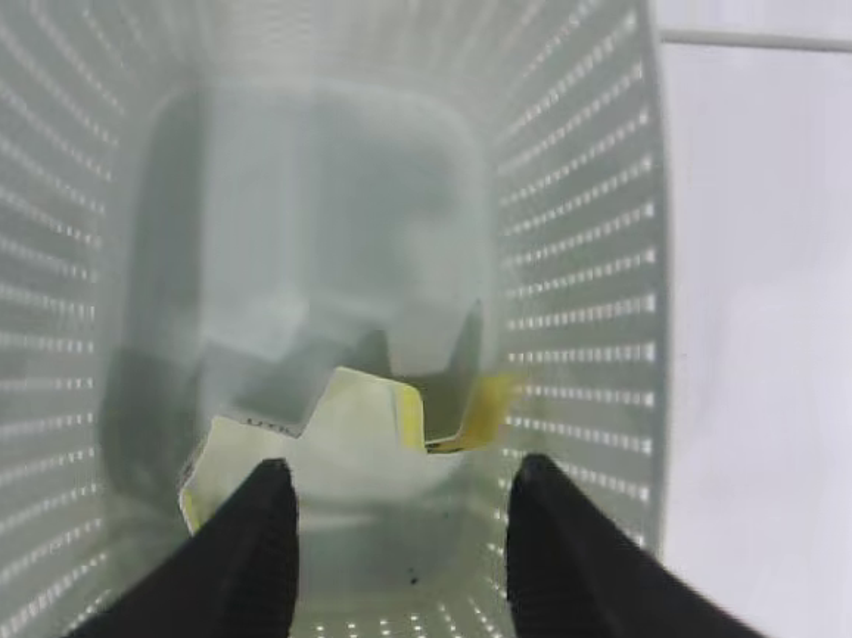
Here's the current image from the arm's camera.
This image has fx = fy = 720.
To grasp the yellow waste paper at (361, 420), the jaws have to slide left.
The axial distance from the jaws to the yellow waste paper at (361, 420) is 0.111 m.
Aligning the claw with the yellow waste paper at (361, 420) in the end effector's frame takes 0.011 m to the left and 0.058 m down.
